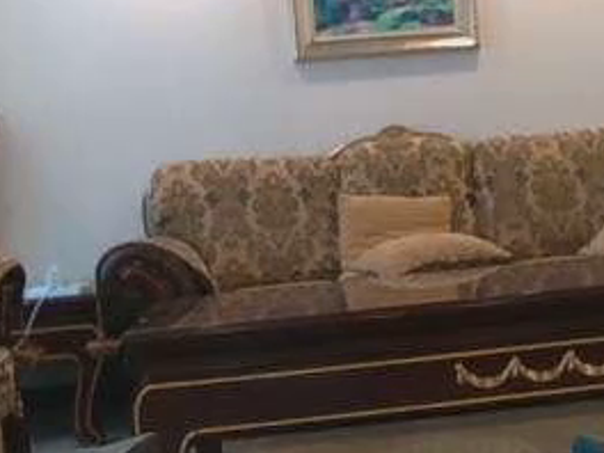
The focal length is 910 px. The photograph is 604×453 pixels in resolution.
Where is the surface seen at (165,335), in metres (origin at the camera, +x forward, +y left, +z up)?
(1.693, 0.253, -0.204)

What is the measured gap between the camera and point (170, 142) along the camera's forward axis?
3939 mm

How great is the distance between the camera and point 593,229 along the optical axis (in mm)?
3657

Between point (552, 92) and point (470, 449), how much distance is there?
202.0 centimetres

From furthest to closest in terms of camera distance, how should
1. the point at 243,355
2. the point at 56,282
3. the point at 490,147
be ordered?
the point at 490,147 → the point at 56,282 → the point at 243,355

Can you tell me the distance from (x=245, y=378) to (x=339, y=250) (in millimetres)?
1862

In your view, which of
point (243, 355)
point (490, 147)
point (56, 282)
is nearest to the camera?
point (243, 355)

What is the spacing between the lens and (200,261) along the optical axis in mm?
3303

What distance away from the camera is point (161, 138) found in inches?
154.99

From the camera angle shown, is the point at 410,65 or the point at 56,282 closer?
the point at 56,282

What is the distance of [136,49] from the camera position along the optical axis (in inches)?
155.06

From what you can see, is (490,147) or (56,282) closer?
(56,282)

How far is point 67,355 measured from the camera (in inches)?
119.23

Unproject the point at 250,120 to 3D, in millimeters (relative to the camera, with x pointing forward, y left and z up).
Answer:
(3965, 222, 460)

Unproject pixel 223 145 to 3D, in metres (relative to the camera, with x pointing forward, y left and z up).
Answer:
(3.954, 0.340, 0.349)

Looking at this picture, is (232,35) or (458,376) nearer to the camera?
(458,376)

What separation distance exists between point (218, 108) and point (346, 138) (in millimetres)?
573

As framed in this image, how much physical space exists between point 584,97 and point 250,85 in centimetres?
150.0

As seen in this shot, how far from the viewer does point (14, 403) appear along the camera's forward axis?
7.325 ft

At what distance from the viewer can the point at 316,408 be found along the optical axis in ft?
5.688

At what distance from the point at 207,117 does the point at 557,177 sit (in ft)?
4.927

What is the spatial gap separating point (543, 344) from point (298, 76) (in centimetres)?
243.6

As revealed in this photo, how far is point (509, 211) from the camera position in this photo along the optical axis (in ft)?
12.039
